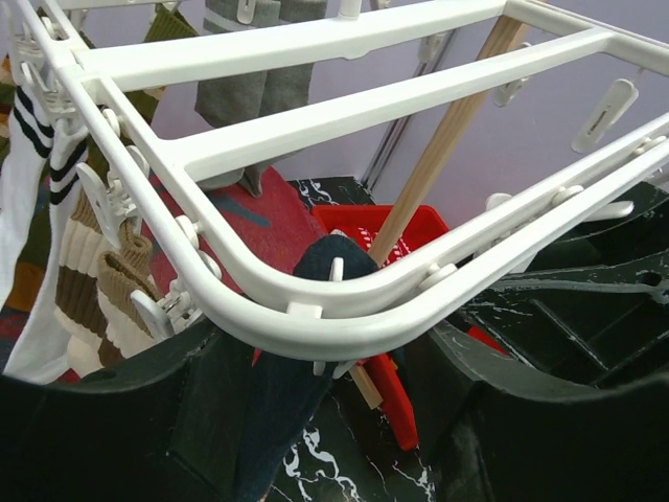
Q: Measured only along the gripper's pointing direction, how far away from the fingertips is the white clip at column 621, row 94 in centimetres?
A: 16.0 centimeters
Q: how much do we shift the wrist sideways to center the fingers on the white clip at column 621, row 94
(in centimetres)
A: 18.0 centimeters to the right
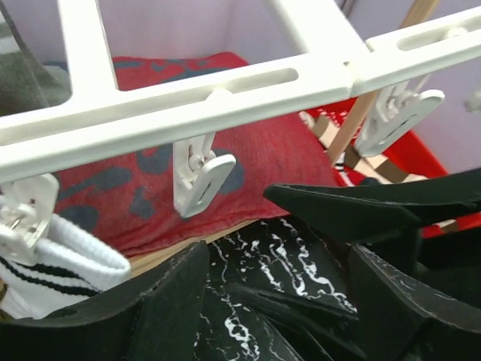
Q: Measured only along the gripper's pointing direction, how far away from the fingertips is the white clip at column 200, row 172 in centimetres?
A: 2.5 centimeters
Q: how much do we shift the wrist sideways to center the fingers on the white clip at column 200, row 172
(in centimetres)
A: 3.4 centimeters to the left
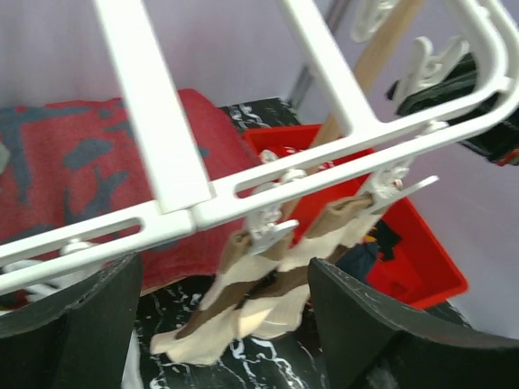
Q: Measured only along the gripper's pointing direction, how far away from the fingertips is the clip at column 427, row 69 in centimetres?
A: 13.4 centimeters
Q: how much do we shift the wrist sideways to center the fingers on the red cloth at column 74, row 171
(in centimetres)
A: 20.6 centimeters to the left
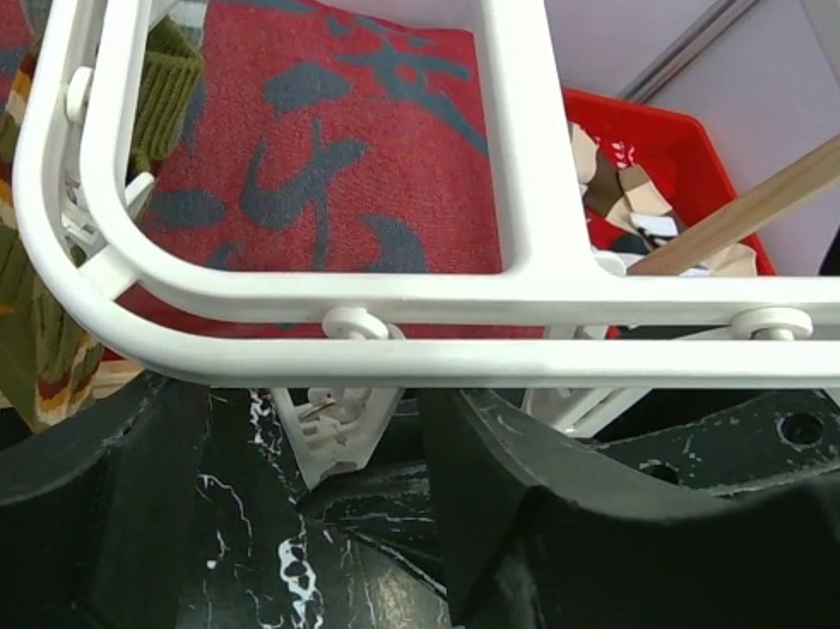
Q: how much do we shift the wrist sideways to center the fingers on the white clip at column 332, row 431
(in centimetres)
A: 0.4 centimeters to the right
